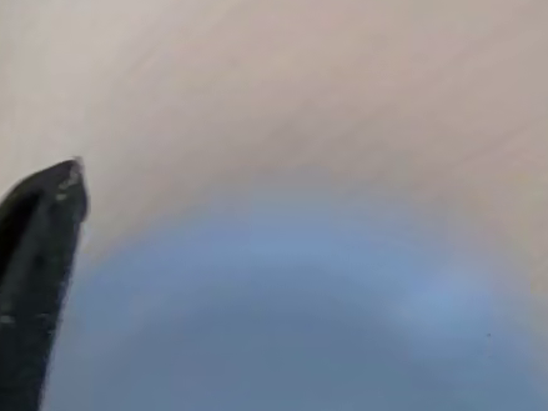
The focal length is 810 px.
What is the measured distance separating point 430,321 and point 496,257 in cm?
3.5

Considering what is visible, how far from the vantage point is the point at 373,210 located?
273 millimetres

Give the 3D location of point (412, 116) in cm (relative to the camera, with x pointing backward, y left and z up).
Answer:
(-28.1, -4.7, 3.0)

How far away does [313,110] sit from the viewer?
0.900 ft

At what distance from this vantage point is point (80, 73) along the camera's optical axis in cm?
25.9

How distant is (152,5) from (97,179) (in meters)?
0.061

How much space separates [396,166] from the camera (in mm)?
277

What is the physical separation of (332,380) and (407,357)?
0.086 feet

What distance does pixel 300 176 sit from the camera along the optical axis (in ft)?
0.884

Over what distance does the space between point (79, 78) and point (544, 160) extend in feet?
0.534

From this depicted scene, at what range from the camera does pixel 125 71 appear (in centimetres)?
26.2

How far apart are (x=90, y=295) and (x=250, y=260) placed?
5.0cm

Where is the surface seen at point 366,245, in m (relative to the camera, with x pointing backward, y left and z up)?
(-0.259, -0.029, -0.013)

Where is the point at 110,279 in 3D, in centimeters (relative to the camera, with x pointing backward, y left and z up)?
(-23.8, 4.9, -2.2)

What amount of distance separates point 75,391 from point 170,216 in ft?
0.202

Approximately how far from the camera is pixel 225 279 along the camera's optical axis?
25.3cm

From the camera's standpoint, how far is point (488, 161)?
28.5cm

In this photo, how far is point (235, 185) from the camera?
0.868 ft
